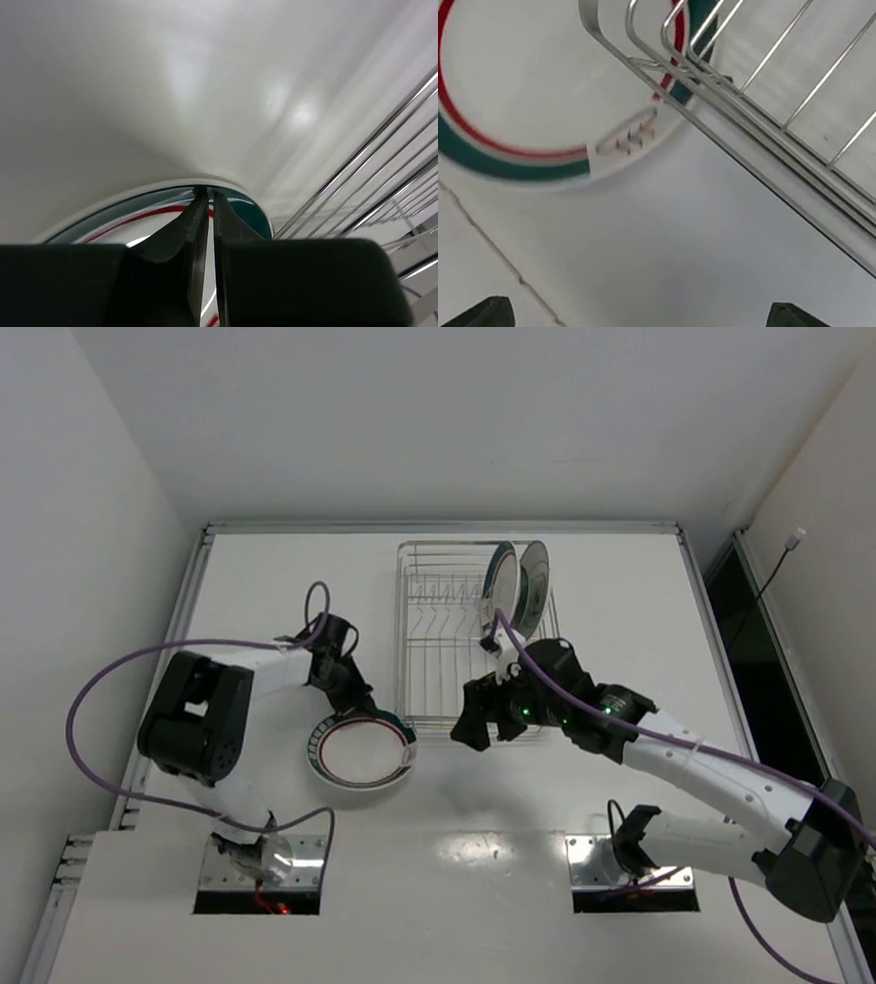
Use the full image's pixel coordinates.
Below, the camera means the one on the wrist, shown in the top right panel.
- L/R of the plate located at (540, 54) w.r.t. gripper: left
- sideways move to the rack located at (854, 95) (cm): right by 11.3
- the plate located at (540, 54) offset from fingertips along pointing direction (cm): 24.5
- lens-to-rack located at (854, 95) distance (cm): 27.7
